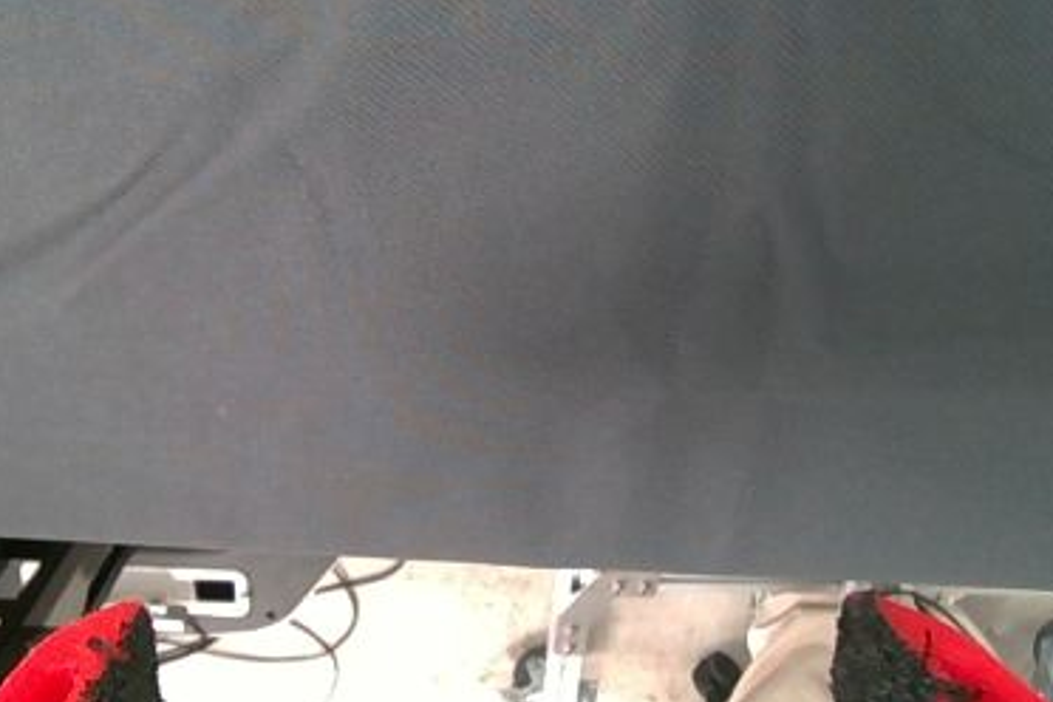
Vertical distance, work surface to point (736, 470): 0 cm.
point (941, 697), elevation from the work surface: 12 cm.
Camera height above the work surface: 18 cm.
